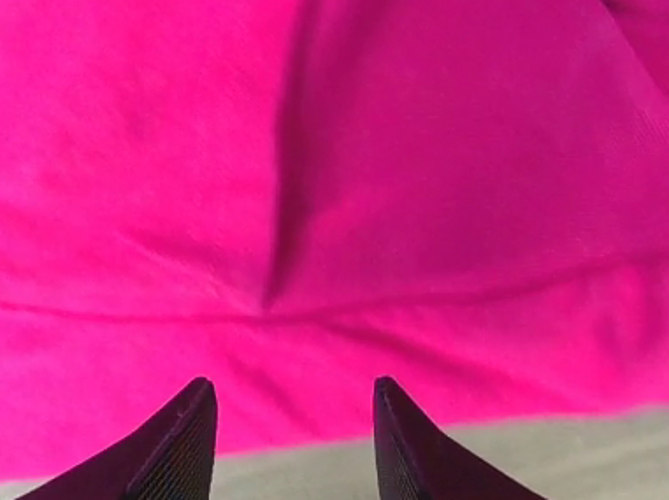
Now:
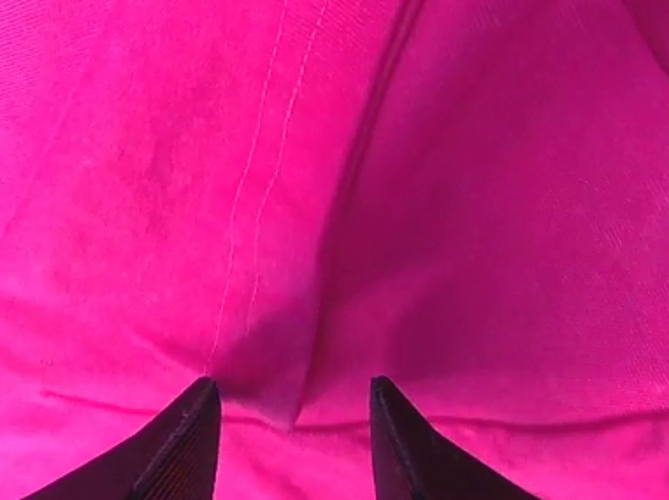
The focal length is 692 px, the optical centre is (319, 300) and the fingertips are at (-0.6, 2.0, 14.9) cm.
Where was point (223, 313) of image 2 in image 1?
[199, 205]
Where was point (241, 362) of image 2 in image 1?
[216, 256]
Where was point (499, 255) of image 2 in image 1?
[436, 133]
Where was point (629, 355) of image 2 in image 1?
[555, 216]
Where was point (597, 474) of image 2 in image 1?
[535, 333]
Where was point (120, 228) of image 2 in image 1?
[103, 130]
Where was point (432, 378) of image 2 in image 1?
[386, 258]
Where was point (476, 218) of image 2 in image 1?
[414, 100]
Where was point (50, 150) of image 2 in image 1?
[36, 59]
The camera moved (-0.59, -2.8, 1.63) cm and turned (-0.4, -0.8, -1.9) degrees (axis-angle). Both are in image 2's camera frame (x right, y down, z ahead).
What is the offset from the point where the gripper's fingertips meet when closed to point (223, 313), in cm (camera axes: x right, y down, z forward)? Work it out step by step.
Same point in image 1: (199, 205)
Lens distortion: small
Without the rotation = (199, 205) rotated by (0.4, 0.8, 1.9) degrees = (212, 197)
Parallax in y = 197 - 313 = -116 px
Pixels from centre = 197 - 300 = -103 px
Depth = (focal length · move down - pixels from centre · move ahead) / parallax = (692 · (-2.8) - (-103) · 1.63) / (-116) = (-1937.6 - (-167.89)) / (-116) = -1769.71 / (-116) = 15.3 cm
Right of the camera = (x - centre x) · depth / focal length = (223 - 319) · 15.3 / 692 = -2.1 cm
Down from the camera = (y - centre y) · depth / focal length = (313 - 300) · 15.3 / 692 = 0.3 cm
Offset = (right, down, depth) - fingertips = (-2.1, 0.3, 15.3) - (-0.6, 2.0, 14.9) = (-1.5, -1.7, 0.4) cm
Between the fingers? no
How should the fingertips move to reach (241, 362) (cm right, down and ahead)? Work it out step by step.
Same point in image 1: (216, 256)
Lens distortion: small
Without the rotation = (216, 256) rotated by (0.4, 0.8, 1.9) degrees = (227, 248)
Parallax in y = 248 - 362 = -114 px
Pixels from centre = 248 - 300 = -52 px
Depth = (focal length · move down - pixels from centre · move ahead) / parallax = (692 · (-2.8) - (-52) · 1.63) / (-114) = (-1937.6 - (-84.76)) / (-114) = -1852.84 / (-114) = 16.3 cm
Right of the camera = (x - centre x) · depth / focal length = (241 - 319) · 16.3 / 692 = -1.8 cm
Down from the camera = (y - centre y) · depth / focal length = (362 - 300) · 16.3 / 692 = 1.5 cm
Offset = (right, down, depth) - fingertips = (-1.8, 1.5, 16.3) - (-0.6, 2.0, 14.9) = (-1.2, -0.5, 1.4) cm
Between the fingers? maybe
